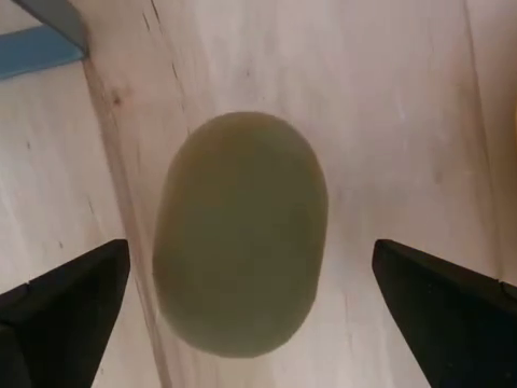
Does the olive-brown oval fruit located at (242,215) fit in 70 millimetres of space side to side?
Yes.
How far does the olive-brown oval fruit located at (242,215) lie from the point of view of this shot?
97 millimetres.
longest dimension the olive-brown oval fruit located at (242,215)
Somewhere around 73 millimetres.
